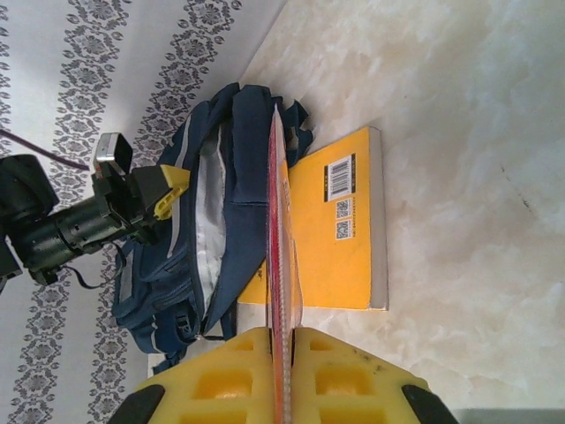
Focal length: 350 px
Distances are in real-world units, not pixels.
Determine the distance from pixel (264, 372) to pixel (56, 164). 79.7 cm
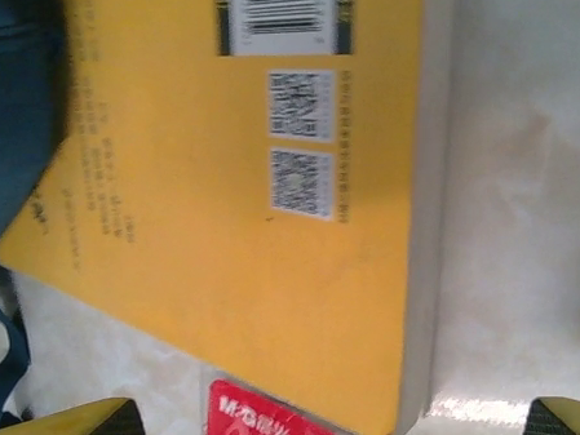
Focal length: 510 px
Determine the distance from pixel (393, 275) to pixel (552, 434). 4.2 cm
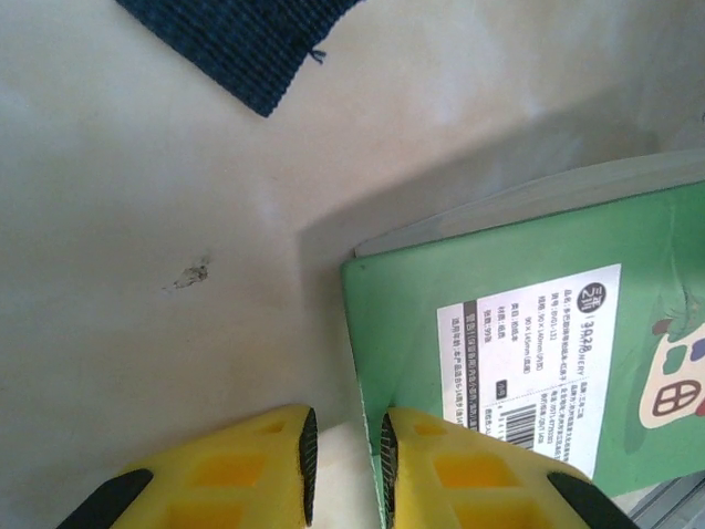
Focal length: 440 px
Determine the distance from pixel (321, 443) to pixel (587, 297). 6.5 cm
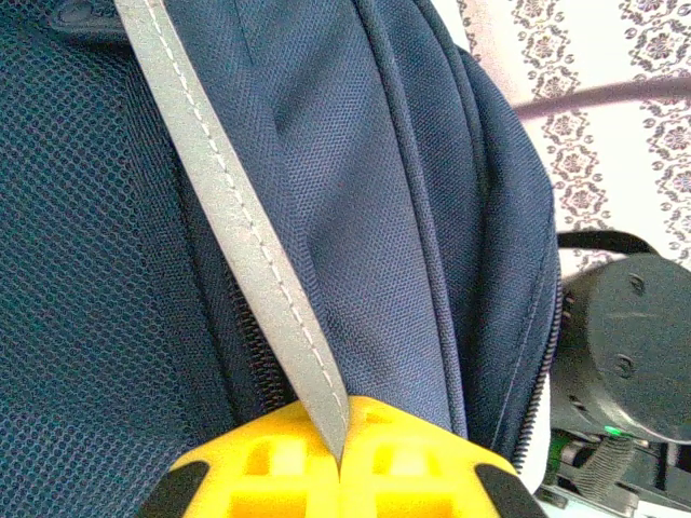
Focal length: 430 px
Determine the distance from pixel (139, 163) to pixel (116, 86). 1.8 cm
